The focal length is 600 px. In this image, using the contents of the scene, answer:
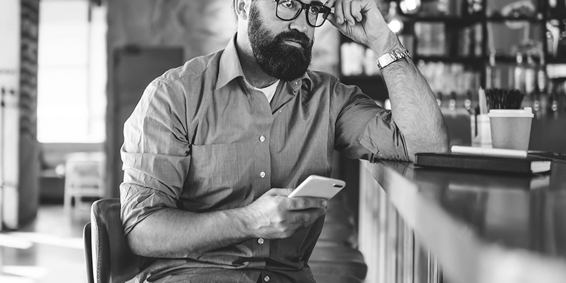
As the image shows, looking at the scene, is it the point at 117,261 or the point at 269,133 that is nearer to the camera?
the point at 117,261

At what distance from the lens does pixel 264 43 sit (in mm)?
1710

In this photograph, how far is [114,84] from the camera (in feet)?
24.7

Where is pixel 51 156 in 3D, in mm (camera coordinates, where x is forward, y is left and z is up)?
(9759, 3866, -257)

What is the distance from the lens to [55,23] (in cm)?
1031

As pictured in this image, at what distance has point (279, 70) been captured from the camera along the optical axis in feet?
5.59

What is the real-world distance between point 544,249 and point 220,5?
7.29m

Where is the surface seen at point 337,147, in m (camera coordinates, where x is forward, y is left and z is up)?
(1.89, -0.17, -0.02)

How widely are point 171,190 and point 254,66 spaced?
49 cm

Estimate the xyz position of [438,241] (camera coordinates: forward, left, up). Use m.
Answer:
(0.72, -0.18, -0.12)

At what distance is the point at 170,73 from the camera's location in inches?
66.0

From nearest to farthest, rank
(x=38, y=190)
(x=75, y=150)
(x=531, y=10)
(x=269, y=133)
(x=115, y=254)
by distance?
(x=115, y=254), (x=269, y=133), (x=531, y=10), (x=38, y=190), (x=75, y=150)

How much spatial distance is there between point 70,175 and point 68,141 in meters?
1.71

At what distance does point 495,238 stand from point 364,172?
3.46 meters

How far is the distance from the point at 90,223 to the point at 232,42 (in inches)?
27.5

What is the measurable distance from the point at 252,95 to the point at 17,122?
5847mm

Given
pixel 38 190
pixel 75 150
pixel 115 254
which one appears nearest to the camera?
pixel 115 254

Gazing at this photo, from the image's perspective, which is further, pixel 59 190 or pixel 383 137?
pixel 59 190

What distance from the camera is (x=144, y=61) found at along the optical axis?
752 centimetres

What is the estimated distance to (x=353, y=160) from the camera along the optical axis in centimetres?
457

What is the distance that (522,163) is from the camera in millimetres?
1229

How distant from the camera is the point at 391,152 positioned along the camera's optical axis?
177cm
